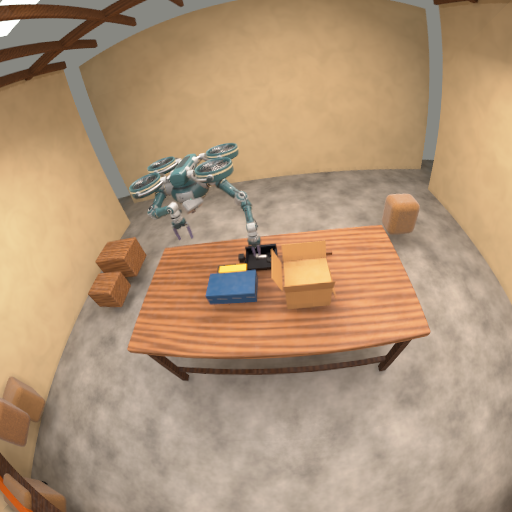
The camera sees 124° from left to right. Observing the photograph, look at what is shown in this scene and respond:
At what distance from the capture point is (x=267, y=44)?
2653 millimetres

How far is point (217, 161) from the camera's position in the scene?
1398 millimetres

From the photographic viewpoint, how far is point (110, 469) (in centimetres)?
122.6

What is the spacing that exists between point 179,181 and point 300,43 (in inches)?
131.04

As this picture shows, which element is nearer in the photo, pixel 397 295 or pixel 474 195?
pixel 397 295

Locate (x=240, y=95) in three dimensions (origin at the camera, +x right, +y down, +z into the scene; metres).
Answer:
(-0.258, -2.677, 3.306)

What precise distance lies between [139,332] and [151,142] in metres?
3.86

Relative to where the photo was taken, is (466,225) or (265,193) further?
(265,193)

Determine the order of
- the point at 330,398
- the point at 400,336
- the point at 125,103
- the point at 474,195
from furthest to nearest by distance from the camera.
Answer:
the point at 125,103 → the point at 474,195 → the point at 330,398 → the point at 400,336

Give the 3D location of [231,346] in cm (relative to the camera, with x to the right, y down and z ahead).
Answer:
(-13.8, 50.9, 125.7)

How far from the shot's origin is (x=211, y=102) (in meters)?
3.39

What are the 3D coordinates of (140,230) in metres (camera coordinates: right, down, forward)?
(-2.091, -0.462, 3.912)

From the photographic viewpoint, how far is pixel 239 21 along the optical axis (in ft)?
7.75

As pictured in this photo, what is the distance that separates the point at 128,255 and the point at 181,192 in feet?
5.30

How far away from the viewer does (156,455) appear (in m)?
1.38

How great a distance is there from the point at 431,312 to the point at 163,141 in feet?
16.05

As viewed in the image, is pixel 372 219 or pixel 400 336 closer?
pixel 400 336

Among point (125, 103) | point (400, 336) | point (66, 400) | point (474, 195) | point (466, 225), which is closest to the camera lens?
point (400, 336)

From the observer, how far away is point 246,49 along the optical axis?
2.73 m

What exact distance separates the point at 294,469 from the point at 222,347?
3.796ft

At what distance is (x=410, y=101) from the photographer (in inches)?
118.38

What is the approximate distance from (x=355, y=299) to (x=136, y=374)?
214.5 cm

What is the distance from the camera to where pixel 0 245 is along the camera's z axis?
1508mm
